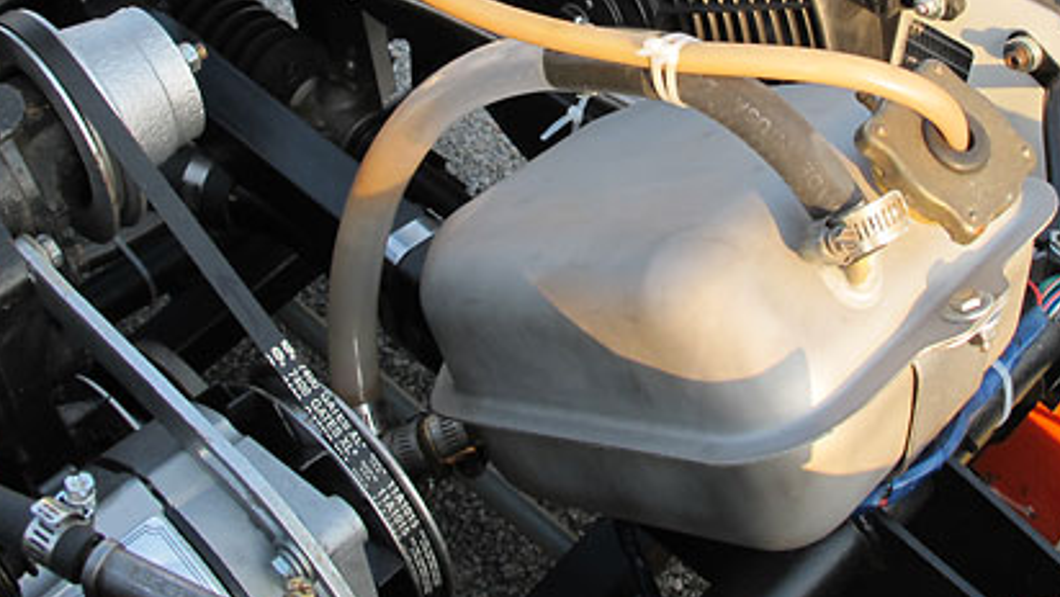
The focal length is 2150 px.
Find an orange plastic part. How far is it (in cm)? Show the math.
Location: (1043, 469)
Edge pixels: (1043, 405), (1043, 533)
Apparent size = 533 − 405 = 128 px
Real size ≈ 6.3 cm
Depth = focal length × real size ÷ apparent size = 2150 × 6.3 ÷ 128 = 105.8 cm
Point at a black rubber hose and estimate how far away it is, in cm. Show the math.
Location: (739, 119)
Edge pixels: (544, 55), (858, 186)
Apparent size = √((858 − 544)² + (186 − 55)²) = 340 px
Real size ≈ 13.3 cm
Depth = focal length × real size ÷ apparent size = 2150 × 13.3 ÷ 340 = 84.1 cm
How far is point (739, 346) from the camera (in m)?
0.842
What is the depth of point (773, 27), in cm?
105.0
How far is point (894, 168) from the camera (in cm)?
83.6
